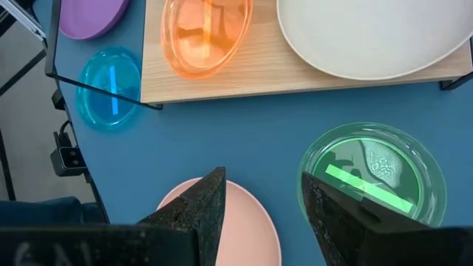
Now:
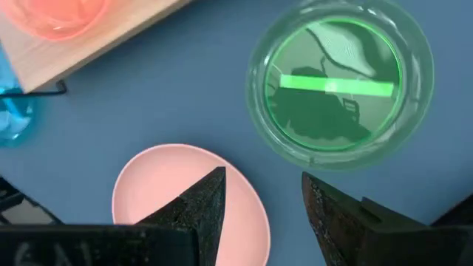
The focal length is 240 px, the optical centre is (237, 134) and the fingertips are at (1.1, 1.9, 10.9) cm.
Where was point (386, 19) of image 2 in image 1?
[421, 161]
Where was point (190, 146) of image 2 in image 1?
[234, 184]
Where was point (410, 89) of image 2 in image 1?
[424, 214]
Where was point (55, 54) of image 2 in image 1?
[177, 87]
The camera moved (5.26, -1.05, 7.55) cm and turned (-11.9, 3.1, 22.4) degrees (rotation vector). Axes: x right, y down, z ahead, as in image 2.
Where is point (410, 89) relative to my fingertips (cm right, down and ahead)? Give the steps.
Same point in image 1: (424, 214)
Lens distortion: small
Without the rotation = (424, 214) rotated by (11.9, -3.1, -22.4) degrees = (408, 91)
Shift in x = 408 - 410 = -2 px, too small to triangulate
Estimated depth ≈ 20.9 cm
Right of the camera ≈ 15.3 cm
Down from the camera ≈ -4.0 cm
From the fingertips = (right, down, depth) - fingertips = (15.3, -4.0, 20.9) - (1.1, 1.9, 10.9) = (14.2, -5.9, 10.0) cm
Between the fingers? no
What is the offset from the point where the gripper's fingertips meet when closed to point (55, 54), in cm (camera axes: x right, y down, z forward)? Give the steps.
Same point in image 1: (177, 87)
Lens distortion: small
Without the rotation = (177, 87) rotated by (11.9, -3.1, -22.4) degrees = (135, 64)
Shift in x = 135 - 55 = 80 px
Pixels from centre = 135 - 237 = -102 px
Depth = (focal length * move right - pixels from centre * move ahead) / shift = (240 * 5.26 - (-102) * 7.55) / 80 = (1262.4 - (-770.1)) / 80 = 2032.5 / 80 = 25.4 cm
Right of the camera ≈ -19.4 cm
Down from the camera ≈ -8.6 cm
From the fingertips = (right, down, depth) - fingertips = (-19.4, -8.6, 25.4) - (1.1, 1.9, 10.9) = (-20.5, -10.5, 14.5) cm
Between the fingers? no
